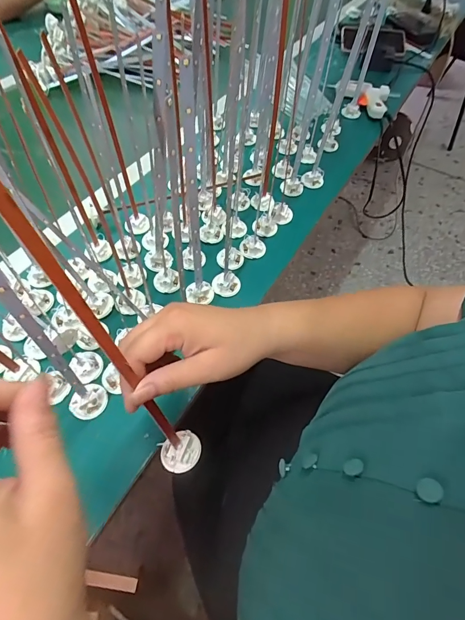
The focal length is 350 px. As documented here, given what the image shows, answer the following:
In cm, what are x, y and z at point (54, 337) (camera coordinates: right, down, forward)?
(-20.8, 3.1, 41.1)

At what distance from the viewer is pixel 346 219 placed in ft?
5.143

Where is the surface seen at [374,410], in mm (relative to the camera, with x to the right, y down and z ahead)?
(95, 67, 241)

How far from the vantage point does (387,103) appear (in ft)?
2.375

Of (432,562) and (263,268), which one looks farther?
(263,268)

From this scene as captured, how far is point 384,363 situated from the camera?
26.7cm

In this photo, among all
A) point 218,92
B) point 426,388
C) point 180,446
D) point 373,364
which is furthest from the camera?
point 218,92

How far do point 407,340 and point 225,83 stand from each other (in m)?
0.553

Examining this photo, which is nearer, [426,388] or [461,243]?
[426,388]

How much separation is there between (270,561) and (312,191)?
1.793 feet

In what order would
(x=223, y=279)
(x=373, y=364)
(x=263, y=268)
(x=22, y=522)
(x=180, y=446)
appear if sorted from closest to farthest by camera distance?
(x=22, y=522), (x=373, y=364), (x=180, y=446), (x=223, y=279), (x=263, y=268)

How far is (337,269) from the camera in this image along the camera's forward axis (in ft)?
4.757

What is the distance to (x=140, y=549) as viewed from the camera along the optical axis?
0.906 m

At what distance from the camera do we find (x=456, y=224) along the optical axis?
60.68 inches

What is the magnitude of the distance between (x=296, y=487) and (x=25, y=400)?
0.168 m

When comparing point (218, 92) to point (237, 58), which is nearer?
point (237, 58)

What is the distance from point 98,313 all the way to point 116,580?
10.86 inches

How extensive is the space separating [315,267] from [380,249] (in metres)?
0.297

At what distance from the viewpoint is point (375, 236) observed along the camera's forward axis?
1.512 m

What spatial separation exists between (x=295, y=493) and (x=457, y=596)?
94 mm

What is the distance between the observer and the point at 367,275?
1.431 metres

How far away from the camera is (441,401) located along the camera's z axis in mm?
215

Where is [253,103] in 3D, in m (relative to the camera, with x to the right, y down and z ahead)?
(0.039, -0.379, 0.636)
